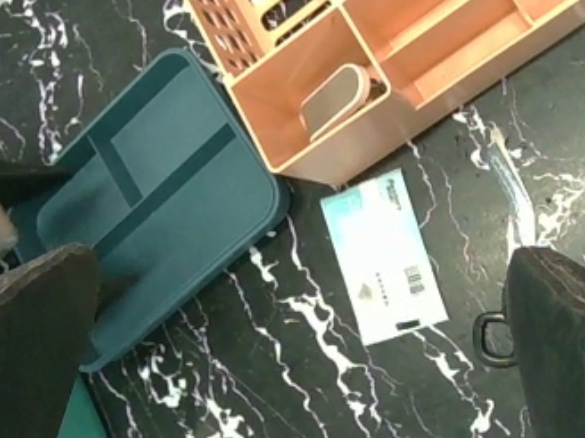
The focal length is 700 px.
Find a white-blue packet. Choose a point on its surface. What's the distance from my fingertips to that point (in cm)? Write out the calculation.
Where the fingertips would meet: at (300, 258), depth ≈ 14.9 cm
White-blue packet: at (382, 255), depth ≈ 45.5 cm
Forward = object depth - fingertip depth = 45.5 - 14.9 = 30.6 cm
Right of the fingertips ≈ 3.7 cm
Down from the fingertips ≈ 3.3 cm
Total distance = sqrt(forward^2 + right^2 + down^2) = sqrt(30.6^2 + 3.7^2 + 3.3^2) = 31.0 cm
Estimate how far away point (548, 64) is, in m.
0.429
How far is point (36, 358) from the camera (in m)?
0.117
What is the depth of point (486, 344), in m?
0.427
